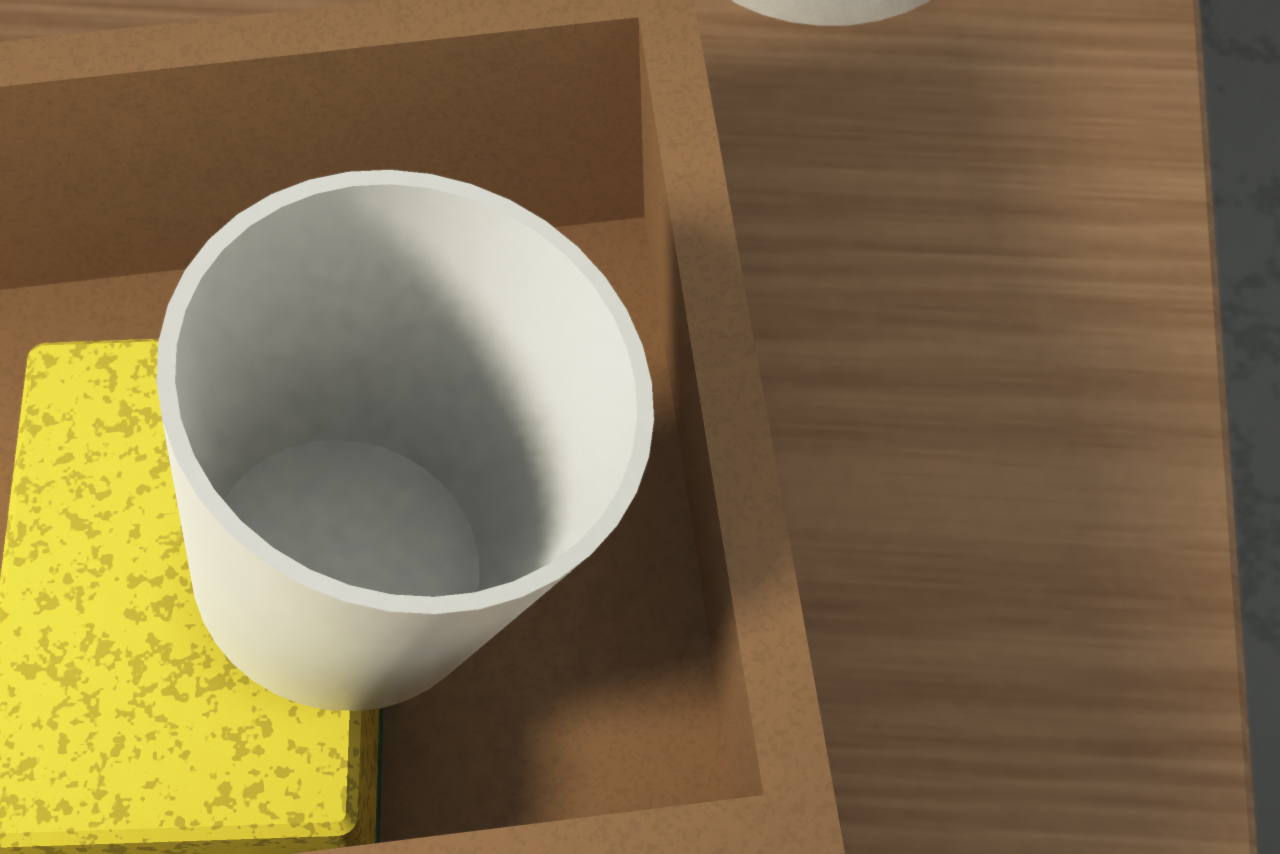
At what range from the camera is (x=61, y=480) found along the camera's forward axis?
482mm

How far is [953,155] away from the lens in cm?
56.9

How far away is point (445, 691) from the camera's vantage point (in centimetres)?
49.7

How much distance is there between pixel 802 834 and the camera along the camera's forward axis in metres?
0.40

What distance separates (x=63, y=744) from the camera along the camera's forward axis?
452 mm

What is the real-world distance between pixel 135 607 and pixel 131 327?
100 millimetres

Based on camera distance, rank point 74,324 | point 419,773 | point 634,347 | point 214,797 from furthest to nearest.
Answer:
1. point 74,324
2. point 419,773
3. point 214,797
4. point 634,347

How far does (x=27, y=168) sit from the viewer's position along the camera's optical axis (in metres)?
0.51

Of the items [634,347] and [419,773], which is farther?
[419,773]

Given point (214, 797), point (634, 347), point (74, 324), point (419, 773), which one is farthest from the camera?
point (74, 324)

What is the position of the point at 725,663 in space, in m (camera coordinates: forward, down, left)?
(0.463, 0.046, -0.017)

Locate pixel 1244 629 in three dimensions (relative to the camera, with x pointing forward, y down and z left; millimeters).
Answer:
(1460, 125, -374)

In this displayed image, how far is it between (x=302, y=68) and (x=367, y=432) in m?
0.08

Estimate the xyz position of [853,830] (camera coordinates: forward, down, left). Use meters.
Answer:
(0.483, 0.083, -0.044)

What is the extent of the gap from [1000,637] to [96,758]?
190 mm

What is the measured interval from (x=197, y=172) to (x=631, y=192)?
0.10 metres

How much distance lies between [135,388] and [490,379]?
0.287 feet

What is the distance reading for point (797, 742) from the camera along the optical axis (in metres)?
0.41

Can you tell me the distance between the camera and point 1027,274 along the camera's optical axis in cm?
55.1

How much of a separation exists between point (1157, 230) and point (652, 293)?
0.396 ft

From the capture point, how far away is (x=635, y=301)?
0.55m

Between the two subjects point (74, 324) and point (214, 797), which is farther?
point (74, 324)

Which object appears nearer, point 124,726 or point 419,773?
point 124,726
